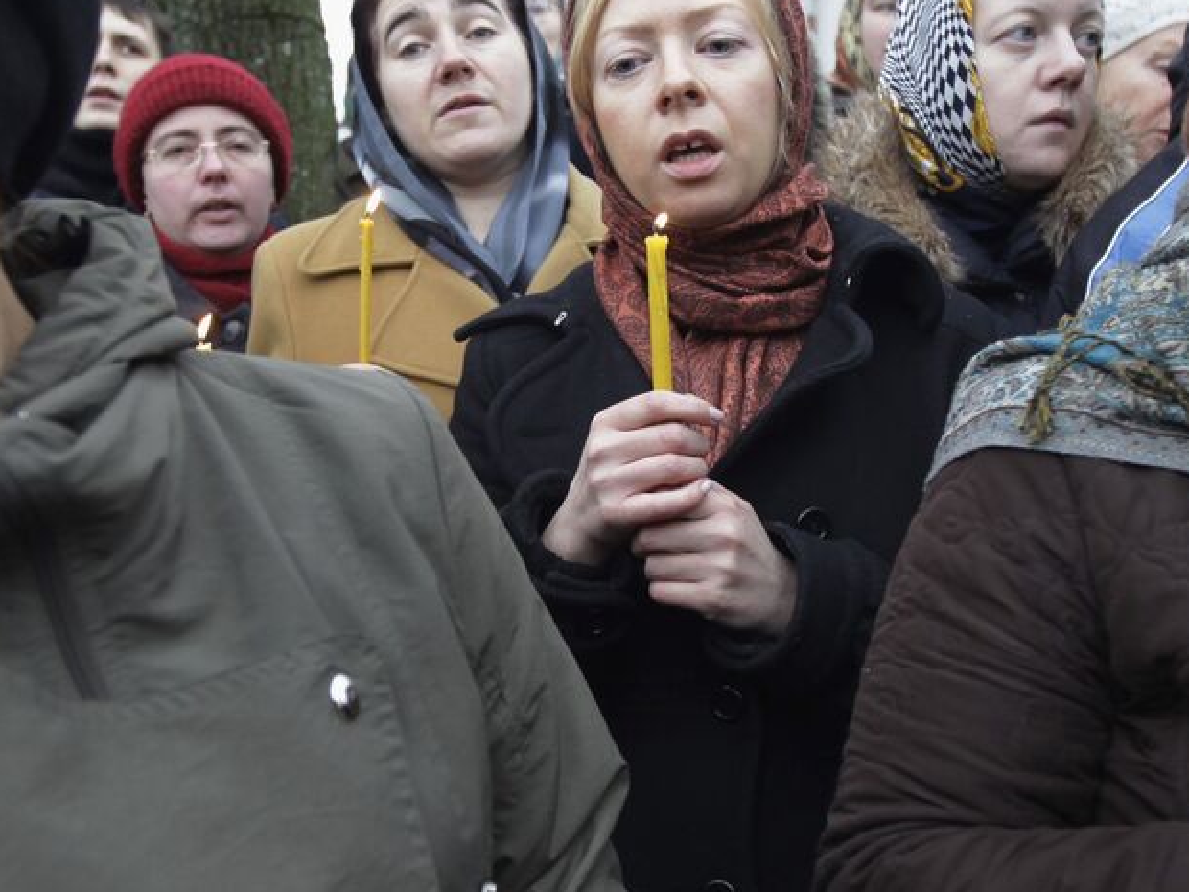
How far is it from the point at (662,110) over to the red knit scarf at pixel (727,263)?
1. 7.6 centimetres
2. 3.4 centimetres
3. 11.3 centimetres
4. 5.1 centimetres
3
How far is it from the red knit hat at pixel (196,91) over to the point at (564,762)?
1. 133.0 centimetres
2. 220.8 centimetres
1
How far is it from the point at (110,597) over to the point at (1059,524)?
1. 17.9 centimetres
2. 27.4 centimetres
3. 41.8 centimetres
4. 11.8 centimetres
3
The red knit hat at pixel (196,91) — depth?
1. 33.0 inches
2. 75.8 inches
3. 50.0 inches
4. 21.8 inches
2
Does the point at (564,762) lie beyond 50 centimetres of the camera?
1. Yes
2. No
1
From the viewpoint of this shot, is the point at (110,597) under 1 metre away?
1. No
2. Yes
2
